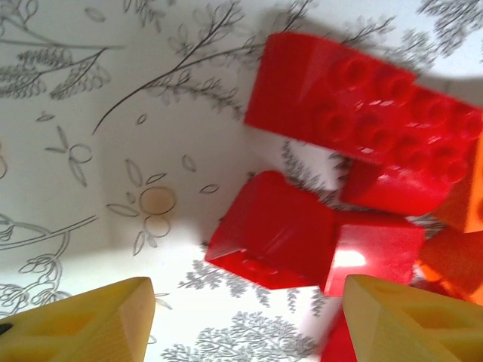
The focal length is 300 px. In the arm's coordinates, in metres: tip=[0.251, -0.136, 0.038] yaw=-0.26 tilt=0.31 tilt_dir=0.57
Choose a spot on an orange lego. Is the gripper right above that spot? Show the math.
Orange lego: at (450, 263)
Going straight down, the gripper lands at: (240, 266)
Offset right in the image ≈ 0.088 m
Offset up in the image ≈ -0.008 m
Image right, in the arm's axes = (cos(yaw), sin(yaw)) = (cos(-0.26), sin(-0.26)) = (0.966, -0.257)
Image up, in the arm's axes = (-sin(yaw), cos(yaw)) = (0.257, 0.966)
Move = offset right · image right + offset up · image up = 0.088 · (0.966, -0.257) + (-0.008) · (0.257, 0.966) = (0.083, -0.030) m
Target = tip + move = (0.251, -0.136) + (0.083, -0.030) = (0.334, -0.166) m
Distance to move = √(0.083² + (-0.030)²) = 0.088 m
Lined up (within 0.02 m)? 0.088 ≥ 0.02, so no
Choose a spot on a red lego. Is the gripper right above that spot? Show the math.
Red lego: at (279, 237)
Going straight down, the gripper lands at: (240, 266)
Offset right in the image ≈ 0.010 m
Offset up in the image ≈ 0.016 m
Image right, in the arm's axes = (cos(yaw), sin(yaw)) = (cos(-0.26), sin(-0.26)) = (0.966, -0.257)
Image up, in the arm's axes = (-sin(yaw), cos(yaw)) = (0.257, 0.966)
Move = offset right · image right + offset up · image up = 0.010 · (0.966, -0.257) + 0.016 · (0.257, 0.966) = (0.014, 0.013) m
Target = tip + move = (0.251, -0.136) + (0.014, 0.013) = (0.265, -0.123) m
Distance to move = √(0.014² + 0.013²) = 0.019 m
Lined up (within 0.02 m)? 0.019 < 0.02, so yes
